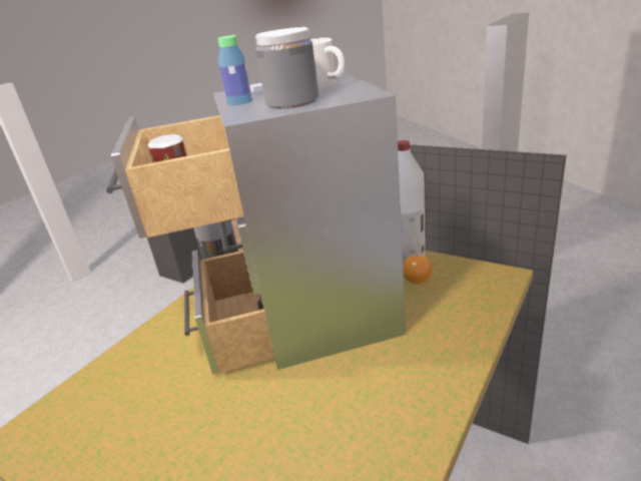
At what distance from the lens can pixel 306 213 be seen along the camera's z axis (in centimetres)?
78.3

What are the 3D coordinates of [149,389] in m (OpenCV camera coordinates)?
(-0.327, 0.285, 0.908)

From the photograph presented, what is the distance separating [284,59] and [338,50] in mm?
152

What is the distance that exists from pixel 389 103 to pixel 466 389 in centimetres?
49.6

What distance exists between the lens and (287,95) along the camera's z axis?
72.8cm

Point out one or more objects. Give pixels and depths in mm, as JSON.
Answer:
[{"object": "jar", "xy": [287, 68], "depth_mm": 709}, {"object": "bottle", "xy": [233, 72], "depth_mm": 787}]

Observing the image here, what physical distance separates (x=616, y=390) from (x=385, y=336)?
55.59 inches

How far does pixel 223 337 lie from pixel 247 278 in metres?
0.257

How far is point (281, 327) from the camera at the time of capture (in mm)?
870

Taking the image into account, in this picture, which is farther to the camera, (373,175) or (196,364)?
(196,364)

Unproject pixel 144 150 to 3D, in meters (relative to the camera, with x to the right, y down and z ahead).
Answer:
(-0.325, -0.166, 0.877)

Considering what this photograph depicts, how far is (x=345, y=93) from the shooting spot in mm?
791

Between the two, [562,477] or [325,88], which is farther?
[562,477]

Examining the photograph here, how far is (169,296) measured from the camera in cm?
281.9

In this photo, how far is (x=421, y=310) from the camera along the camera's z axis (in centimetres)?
102.0

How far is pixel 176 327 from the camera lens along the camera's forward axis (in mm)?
1072

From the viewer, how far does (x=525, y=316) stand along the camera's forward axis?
4.749 feet

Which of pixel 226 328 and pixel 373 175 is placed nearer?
pixel 373 175
